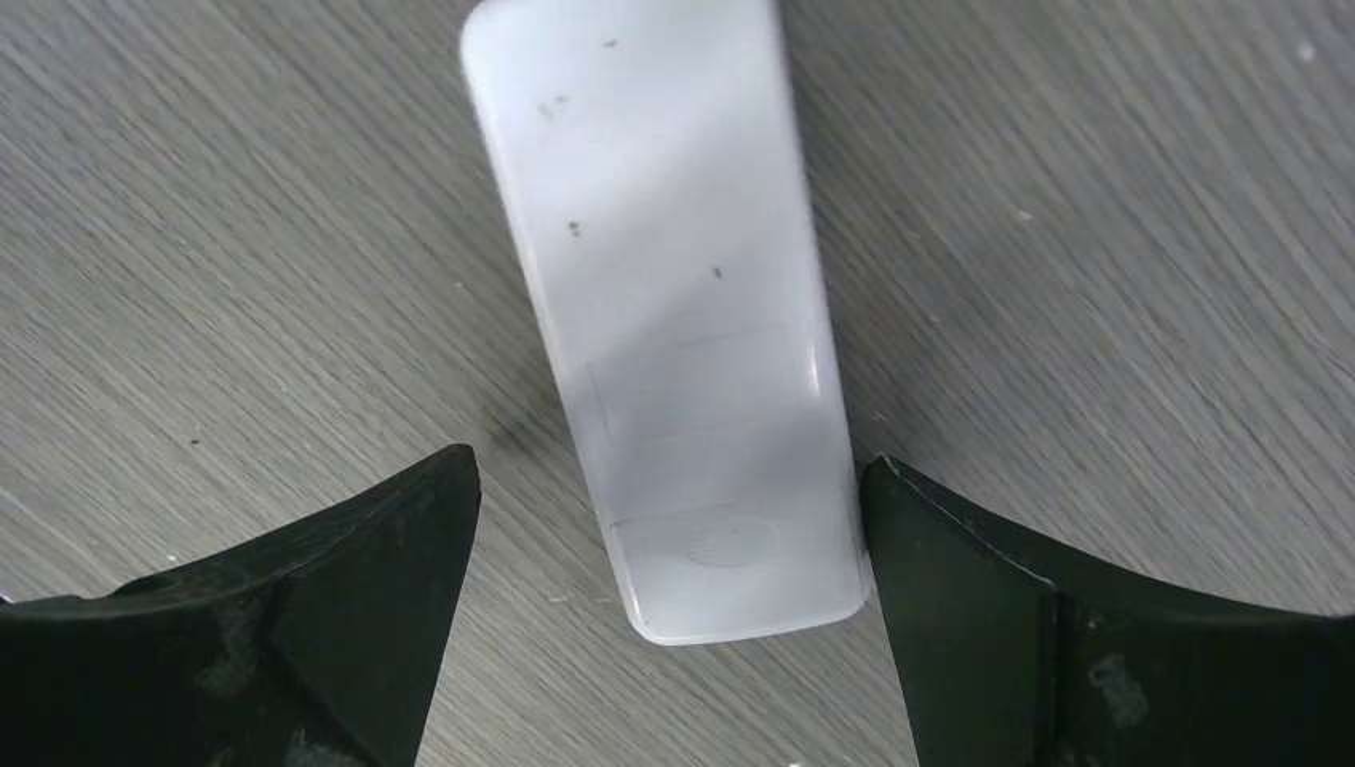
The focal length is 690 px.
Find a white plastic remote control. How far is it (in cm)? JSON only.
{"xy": [628, 88], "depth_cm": 11.2}
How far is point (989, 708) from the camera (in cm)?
8.7
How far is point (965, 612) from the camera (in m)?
0.093
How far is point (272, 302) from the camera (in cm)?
15.0
